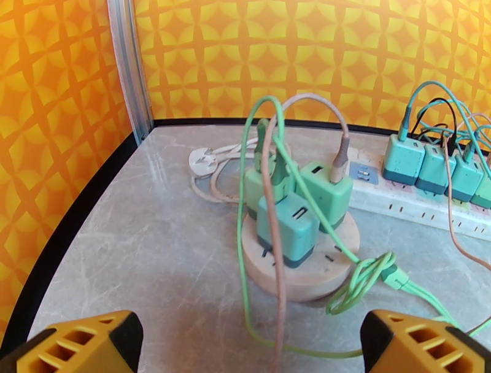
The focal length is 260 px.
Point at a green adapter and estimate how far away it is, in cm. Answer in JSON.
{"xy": [331, 196], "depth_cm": 17.9}
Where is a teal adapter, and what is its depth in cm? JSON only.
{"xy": [432, 180], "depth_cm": 22.1}
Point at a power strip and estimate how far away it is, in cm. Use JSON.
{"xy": [377, 194], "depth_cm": 24.1}
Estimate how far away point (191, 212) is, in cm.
27.4
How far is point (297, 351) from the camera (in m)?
0.161
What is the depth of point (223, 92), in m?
0.418
